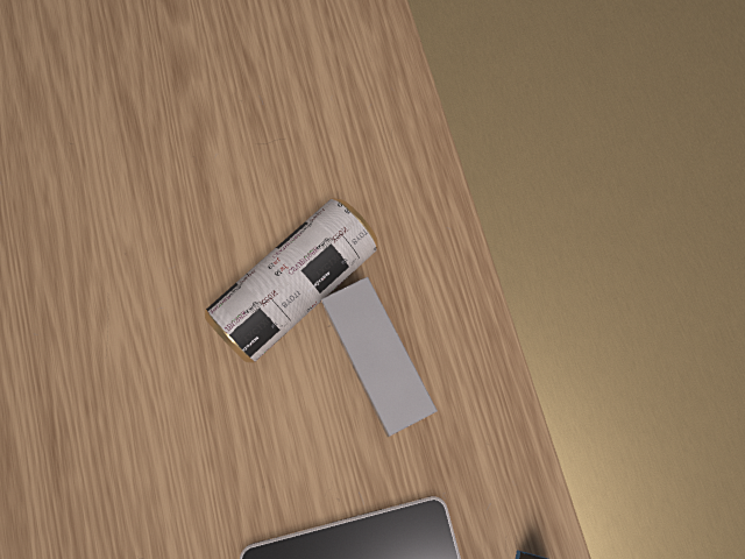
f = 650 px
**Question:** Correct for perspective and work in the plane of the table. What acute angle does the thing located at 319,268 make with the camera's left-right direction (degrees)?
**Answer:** 44

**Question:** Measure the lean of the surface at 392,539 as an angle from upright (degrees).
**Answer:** 90

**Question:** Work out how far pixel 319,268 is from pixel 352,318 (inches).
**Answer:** 1.8

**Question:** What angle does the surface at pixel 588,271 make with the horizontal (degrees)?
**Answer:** 0

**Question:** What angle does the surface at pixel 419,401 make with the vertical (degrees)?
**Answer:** 90

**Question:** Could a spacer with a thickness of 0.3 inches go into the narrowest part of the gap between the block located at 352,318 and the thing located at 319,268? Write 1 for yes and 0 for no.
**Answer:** 0

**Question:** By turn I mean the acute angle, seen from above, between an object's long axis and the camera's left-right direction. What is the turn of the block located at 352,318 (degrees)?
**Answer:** 63

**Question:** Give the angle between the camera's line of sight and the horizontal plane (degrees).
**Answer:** 75

